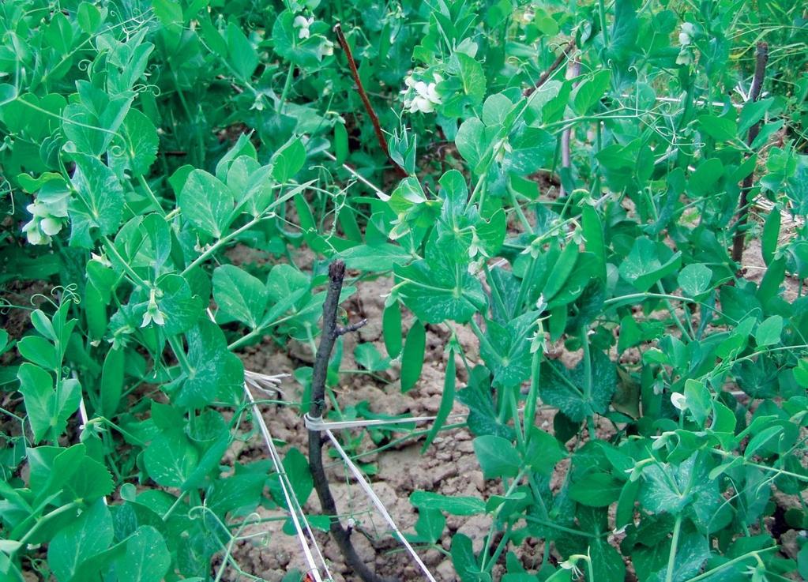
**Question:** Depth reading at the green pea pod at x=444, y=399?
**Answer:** Approx. 43.2 inches.

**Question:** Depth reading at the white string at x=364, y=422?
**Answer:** Approx. 44.3 inches.

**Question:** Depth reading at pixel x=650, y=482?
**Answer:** Approx. 39.7 inches.

